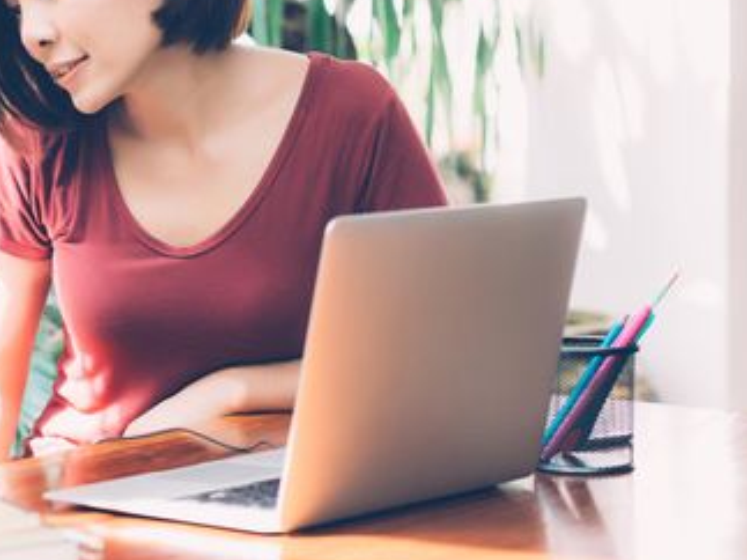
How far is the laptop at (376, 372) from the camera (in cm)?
119.8
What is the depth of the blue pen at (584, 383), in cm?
137.6
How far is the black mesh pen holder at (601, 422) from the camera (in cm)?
137.7
